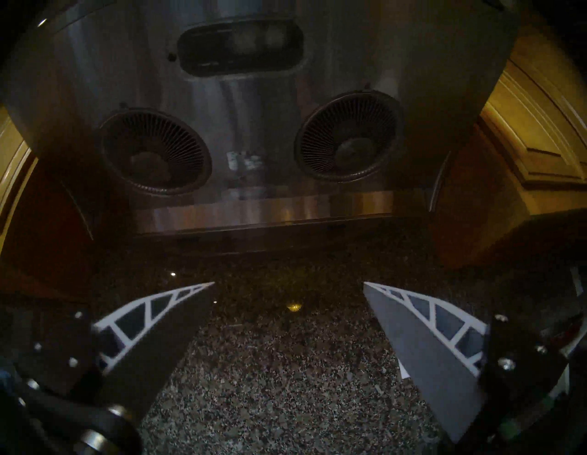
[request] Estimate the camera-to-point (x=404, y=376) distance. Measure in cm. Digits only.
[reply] 41.8
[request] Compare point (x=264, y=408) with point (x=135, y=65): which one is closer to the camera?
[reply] point (x=135, y=65)
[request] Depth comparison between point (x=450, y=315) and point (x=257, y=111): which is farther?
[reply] point (x=257, y=111)
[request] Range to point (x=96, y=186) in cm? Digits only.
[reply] 43.8
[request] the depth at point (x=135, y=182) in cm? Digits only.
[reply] 44.0
